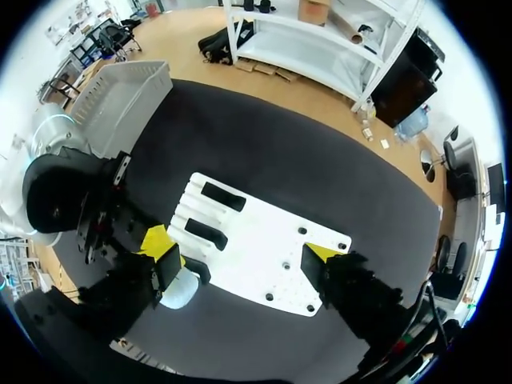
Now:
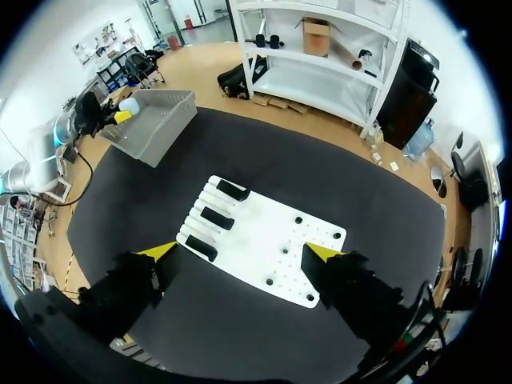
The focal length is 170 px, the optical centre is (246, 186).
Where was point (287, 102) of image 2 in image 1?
[275, 68]
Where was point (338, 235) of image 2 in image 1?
[344, 246]
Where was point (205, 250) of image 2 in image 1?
[195, 268]
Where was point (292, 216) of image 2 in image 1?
[294, 226]
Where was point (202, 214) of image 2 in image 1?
[186, 228]
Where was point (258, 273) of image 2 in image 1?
[257, 288]
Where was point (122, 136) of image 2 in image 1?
[89, 122]
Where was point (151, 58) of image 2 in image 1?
[127, 27]
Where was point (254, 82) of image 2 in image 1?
[238, 47]
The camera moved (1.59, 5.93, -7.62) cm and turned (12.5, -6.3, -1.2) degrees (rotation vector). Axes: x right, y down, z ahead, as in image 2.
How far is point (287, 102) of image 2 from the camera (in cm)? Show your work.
In image 1: (275, 68)
Lens distortion: too large to triangulate
Estimated depth ≈ 138.9 cm
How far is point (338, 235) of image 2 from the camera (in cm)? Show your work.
In image 1: (344, 246)
Lens distortion: too large to triangulate
Estimated depth ≈ 26.4 cm
